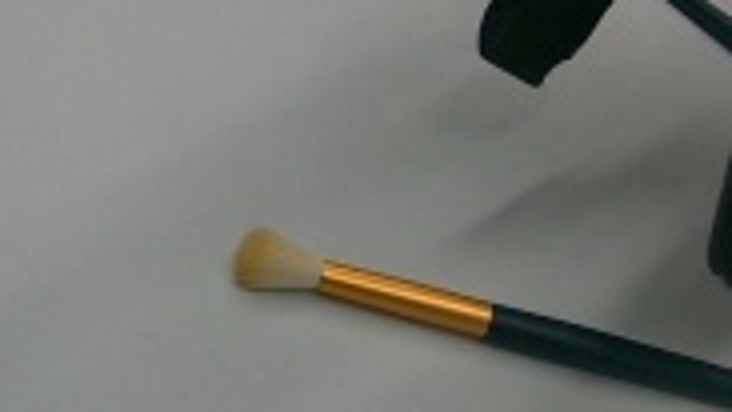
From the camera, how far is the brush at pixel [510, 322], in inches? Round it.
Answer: 7
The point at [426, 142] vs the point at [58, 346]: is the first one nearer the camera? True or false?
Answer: False
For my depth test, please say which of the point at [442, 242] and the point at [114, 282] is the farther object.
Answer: point at [442, 242]
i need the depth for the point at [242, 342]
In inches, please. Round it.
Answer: 7
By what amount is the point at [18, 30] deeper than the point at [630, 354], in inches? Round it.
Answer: 2
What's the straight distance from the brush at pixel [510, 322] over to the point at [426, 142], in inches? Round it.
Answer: 3
